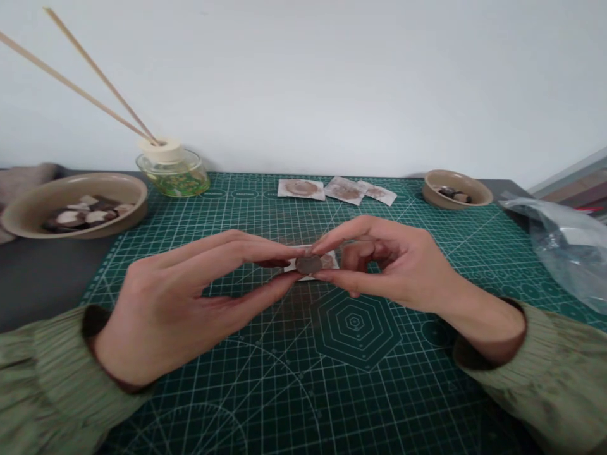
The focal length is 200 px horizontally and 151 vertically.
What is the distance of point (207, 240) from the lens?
131mm

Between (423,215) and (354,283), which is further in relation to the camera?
(423,215)

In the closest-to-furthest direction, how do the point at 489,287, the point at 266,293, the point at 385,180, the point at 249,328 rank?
the point at 266,293
the point at 249,328
the point at 489,287
the point at 385,180

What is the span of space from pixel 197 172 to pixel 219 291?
19.9 centimetres

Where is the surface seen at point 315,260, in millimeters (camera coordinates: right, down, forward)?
(10, 33, 151)

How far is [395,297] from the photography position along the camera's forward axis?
145 mm

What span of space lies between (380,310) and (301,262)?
12.8 centimetres

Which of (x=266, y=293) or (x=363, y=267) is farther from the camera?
(x=363, y=267)

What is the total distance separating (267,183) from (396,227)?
24.0 cm

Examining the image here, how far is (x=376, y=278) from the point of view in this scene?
14.7 centimetres

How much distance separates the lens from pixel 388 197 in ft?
1.080

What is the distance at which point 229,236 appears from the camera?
0.442ft

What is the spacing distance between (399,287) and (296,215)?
0.596 ft

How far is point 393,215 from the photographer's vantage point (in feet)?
1.009

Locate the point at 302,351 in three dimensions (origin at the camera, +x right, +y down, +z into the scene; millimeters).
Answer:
(0, 147, 174)

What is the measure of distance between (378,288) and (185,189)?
10.95 inches

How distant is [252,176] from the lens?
33.1 cm

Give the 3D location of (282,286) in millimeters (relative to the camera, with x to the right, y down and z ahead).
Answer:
(-16, 59, 147)

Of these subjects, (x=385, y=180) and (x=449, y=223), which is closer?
(x=449, y=223)

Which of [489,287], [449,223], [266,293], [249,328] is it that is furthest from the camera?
[449,223]

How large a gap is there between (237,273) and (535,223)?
0.495 m

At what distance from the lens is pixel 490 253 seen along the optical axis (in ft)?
0.903

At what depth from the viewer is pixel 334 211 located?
298mm
